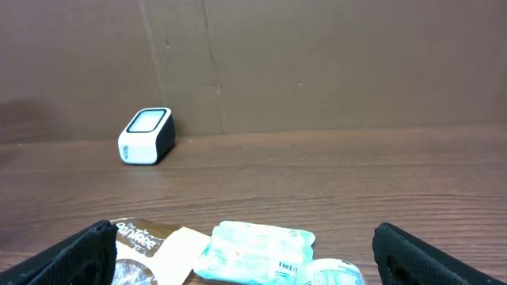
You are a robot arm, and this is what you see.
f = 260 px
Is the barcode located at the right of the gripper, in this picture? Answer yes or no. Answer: Yes.
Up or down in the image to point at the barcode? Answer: down
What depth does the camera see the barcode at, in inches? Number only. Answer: 10.3
